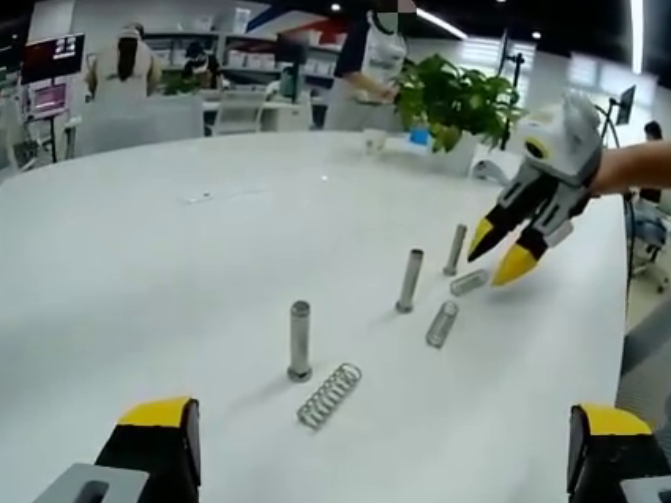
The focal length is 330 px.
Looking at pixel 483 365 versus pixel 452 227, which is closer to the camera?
pixel 483 365

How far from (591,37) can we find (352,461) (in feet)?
16.82

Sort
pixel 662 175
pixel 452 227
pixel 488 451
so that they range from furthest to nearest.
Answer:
1. pixel 452 227
2. pixel 662 175
3. pixel 488 451

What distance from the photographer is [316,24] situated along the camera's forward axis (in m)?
4.62

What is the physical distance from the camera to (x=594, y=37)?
2.70 metres

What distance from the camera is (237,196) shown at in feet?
1.72

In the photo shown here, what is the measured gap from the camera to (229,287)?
0.30m

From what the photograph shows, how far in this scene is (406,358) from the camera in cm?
23.8

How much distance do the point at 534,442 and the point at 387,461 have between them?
0.327 feet

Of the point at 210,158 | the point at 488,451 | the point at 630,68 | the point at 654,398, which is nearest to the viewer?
the point at 488,451

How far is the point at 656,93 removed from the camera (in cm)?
246.1

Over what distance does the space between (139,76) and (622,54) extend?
5301 millimetres

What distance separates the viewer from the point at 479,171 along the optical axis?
0.88 metres

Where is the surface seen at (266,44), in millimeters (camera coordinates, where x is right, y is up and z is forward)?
(-1208, 3168, 4401)

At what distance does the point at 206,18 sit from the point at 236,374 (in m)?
5.28

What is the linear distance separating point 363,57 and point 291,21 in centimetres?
432.4

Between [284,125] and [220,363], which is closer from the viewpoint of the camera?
[220,363]

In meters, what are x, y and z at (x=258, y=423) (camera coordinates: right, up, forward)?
(-0.050, -0.102, 0.178)

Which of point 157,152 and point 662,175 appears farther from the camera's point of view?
point 157,152

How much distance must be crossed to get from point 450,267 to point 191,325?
27.0cm

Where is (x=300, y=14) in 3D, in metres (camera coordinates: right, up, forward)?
(-0.740, 3.823, 4.437)

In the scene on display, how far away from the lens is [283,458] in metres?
0.16

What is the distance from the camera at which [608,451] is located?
0.176ft
